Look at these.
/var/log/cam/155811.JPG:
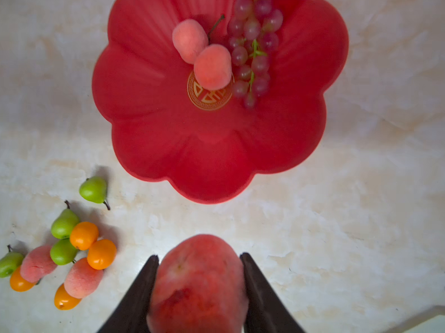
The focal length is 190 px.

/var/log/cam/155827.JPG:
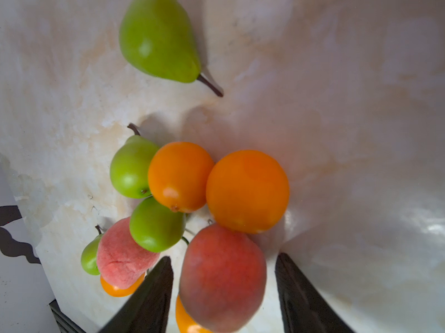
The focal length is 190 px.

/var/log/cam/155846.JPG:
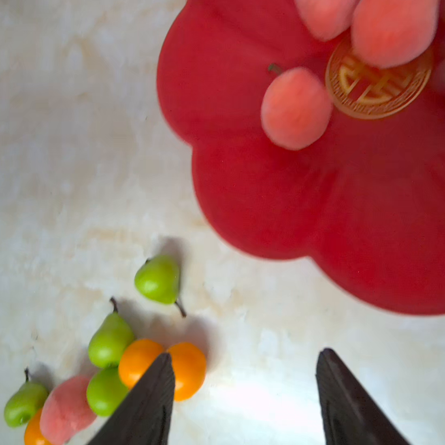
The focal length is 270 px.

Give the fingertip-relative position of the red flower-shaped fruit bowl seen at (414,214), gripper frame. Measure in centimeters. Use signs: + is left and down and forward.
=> [-9.0, -2.2, 6.4]
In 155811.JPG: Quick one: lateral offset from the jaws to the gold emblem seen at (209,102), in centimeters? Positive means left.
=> -1.4
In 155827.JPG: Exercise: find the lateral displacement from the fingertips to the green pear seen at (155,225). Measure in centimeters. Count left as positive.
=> 3.6
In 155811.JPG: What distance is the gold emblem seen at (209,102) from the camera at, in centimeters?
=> 23.6
